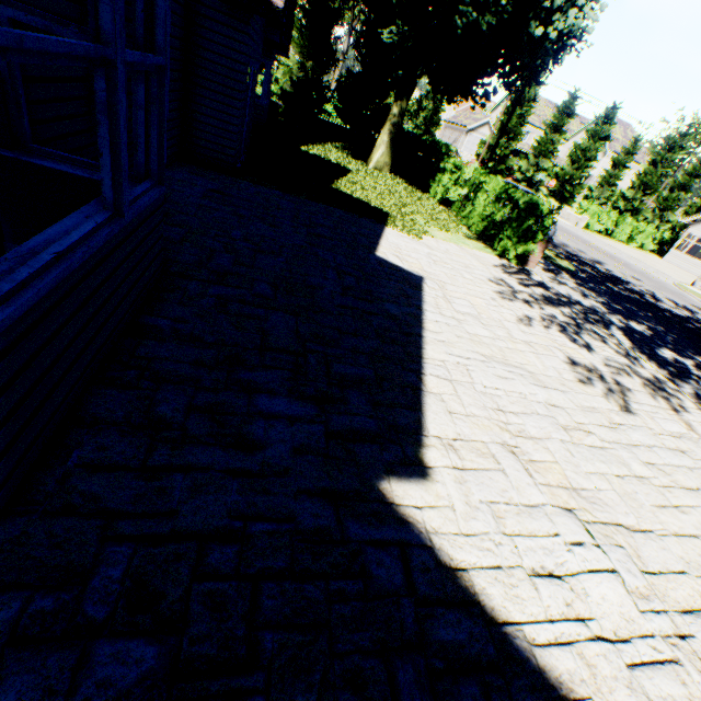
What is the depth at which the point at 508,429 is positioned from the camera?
151 inches

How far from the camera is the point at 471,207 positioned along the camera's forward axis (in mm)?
12398

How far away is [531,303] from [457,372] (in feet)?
14.9

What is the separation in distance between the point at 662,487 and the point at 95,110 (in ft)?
25.8

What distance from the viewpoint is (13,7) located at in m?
2.63

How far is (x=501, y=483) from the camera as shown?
3160mm

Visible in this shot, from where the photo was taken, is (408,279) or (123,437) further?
(408,279)

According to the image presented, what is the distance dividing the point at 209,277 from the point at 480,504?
153 inches

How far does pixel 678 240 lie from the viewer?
95.7ft

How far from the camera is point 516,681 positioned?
198 cm

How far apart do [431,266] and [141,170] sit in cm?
576

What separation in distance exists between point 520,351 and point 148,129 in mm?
5547

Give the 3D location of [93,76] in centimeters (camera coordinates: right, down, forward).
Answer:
(-294, -314, 401)

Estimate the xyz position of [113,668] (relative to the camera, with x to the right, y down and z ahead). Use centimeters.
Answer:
(-104, 140, 154)

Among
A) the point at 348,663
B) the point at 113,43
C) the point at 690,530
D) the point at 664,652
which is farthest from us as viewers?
the point at 690,530

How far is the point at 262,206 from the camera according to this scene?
24.0ft

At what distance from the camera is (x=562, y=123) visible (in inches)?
1592

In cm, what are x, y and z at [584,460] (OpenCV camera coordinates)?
(255, 120, 383)

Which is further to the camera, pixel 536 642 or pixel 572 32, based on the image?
pixel 572 32

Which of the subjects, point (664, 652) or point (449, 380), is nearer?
point (664, 652)

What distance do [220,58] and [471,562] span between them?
9.79m

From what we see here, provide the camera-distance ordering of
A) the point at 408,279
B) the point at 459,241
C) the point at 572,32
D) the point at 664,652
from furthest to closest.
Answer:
the point at 572,32 > the point at 459,241 > the point at 408,279 > the point at 664,652

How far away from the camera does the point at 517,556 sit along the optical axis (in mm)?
2615
